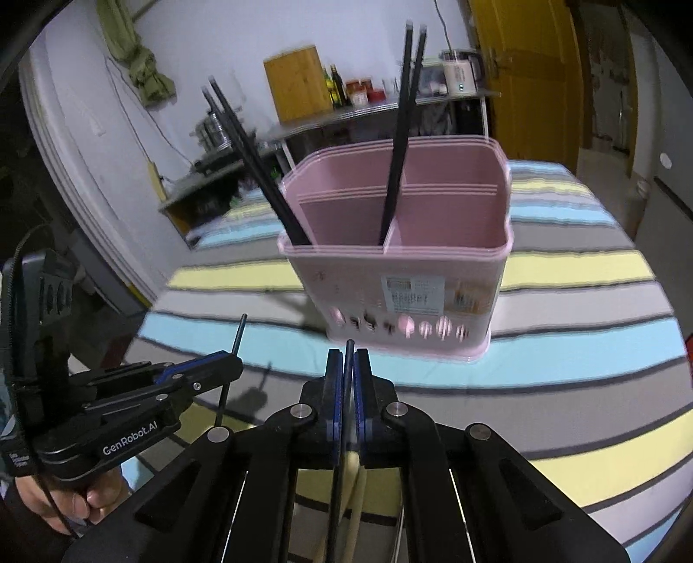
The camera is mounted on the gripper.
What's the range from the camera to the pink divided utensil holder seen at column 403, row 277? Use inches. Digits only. 5.9
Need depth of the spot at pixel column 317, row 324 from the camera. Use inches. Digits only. 10.3
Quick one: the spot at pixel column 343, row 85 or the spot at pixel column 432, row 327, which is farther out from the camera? spot at pixel column 343, row 85
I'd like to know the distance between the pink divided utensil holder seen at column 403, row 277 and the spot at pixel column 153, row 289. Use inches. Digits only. 54.9
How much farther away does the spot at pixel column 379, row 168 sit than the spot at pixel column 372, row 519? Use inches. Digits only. 2.5
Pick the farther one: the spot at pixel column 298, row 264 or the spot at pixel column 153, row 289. spot at pixel column 153, row 289
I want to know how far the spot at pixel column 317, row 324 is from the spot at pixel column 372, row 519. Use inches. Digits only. 7.3
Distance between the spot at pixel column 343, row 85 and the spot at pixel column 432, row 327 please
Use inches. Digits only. 60.7
